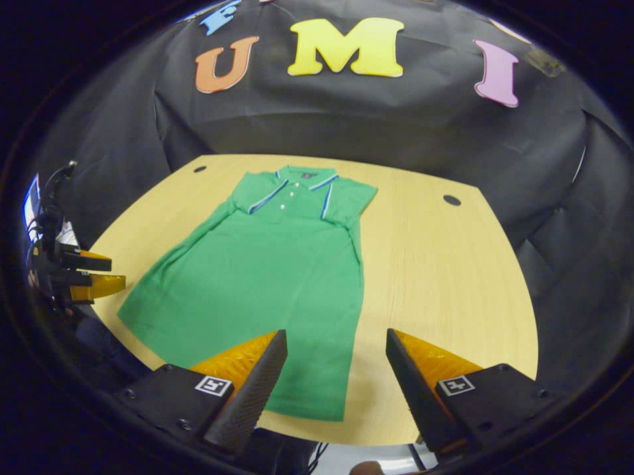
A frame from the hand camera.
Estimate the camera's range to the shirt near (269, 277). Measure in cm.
31.5 cm

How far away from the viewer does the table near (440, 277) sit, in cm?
30.4 cm

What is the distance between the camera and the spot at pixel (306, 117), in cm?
57.8 cm

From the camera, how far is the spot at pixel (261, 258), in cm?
34.6 cm

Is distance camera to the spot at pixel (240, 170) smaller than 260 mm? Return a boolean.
false

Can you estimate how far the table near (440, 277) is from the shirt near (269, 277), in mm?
279 mm

